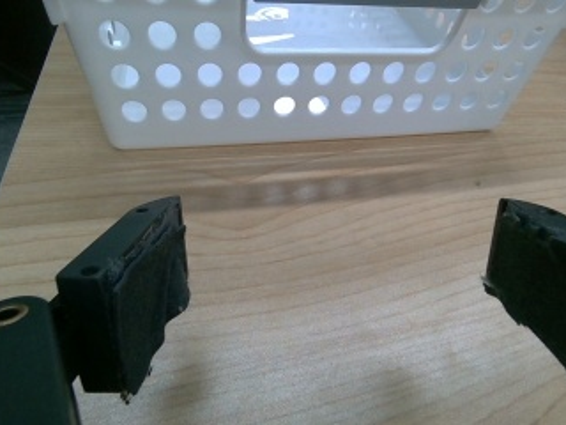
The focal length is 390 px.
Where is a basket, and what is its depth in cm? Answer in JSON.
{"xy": [305, 80], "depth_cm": 15.5}
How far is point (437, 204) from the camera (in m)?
0.166
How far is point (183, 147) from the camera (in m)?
0.171
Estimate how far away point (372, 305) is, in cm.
13.1
